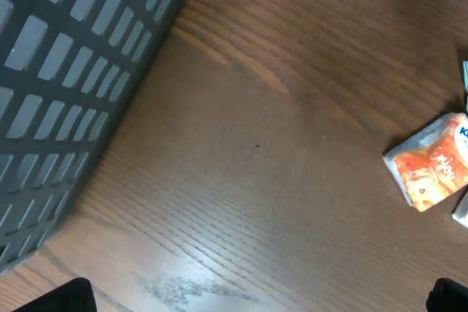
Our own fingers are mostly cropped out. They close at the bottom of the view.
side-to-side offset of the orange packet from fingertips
Around 14.5 cm right.
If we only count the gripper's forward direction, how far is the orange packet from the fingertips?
Around 18.0 cm to go.
